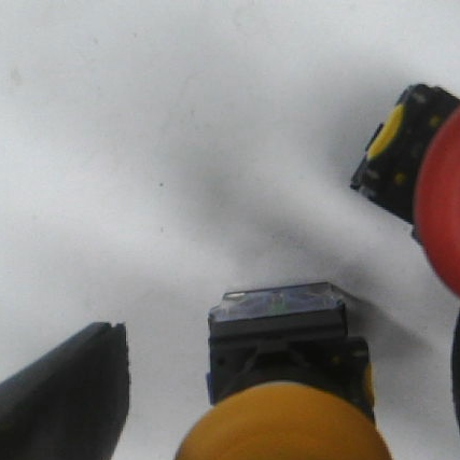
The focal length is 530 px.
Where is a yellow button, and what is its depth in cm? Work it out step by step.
Position in the image: (281, 449)
Opposite edges: (179, 450), (387, 450)
Span in pixels = 387 − 179 = 208 px
Actual span ≈ 3.5 cm
Depth = focal length × actual span ÷ span in pixels = 530 × 3.5 ÷ 208 = 8.9 cm
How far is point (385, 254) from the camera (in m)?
0.16
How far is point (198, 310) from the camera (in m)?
0.16
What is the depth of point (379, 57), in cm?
14.7
